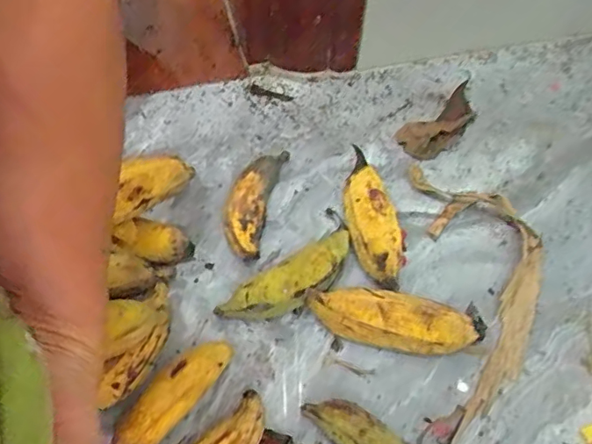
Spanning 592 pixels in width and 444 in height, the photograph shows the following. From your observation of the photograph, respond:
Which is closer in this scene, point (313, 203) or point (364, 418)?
point (364, 418)

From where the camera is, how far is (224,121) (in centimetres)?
50.4

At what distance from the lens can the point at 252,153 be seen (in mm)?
487

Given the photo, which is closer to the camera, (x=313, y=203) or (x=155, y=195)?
(x=155, y=195)

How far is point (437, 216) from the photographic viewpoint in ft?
1.451

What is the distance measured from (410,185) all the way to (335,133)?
0.089 metres

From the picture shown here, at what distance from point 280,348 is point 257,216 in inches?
4.21

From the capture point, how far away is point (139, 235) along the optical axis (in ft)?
1.313

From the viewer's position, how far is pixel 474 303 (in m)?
0.405

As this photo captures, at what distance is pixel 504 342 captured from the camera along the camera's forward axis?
1.275 feet

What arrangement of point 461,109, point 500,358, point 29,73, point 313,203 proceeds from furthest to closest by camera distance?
1. point 461,109
2. point 313,203
3. point 500,358
4. point 29,73

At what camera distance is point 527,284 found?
41.5 centimetres

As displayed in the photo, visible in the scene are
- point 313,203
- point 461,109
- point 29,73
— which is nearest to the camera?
point 29,73

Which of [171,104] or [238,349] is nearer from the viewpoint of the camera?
[238,349]

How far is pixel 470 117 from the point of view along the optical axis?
1.624 ft

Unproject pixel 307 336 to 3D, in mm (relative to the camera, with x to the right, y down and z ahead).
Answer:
(9, 86, 393)

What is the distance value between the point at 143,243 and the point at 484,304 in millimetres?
266

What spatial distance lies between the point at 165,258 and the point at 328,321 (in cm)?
13.3

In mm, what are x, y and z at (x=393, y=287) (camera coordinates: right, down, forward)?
(75, 50, 401)

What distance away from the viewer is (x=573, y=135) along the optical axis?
0.497m

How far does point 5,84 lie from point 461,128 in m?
0.391

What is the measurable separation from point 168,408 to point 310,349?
0.109 m

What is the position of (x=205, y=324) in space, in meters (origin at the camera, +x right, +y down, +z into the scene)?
(-0.068, 0.077, 0.395)
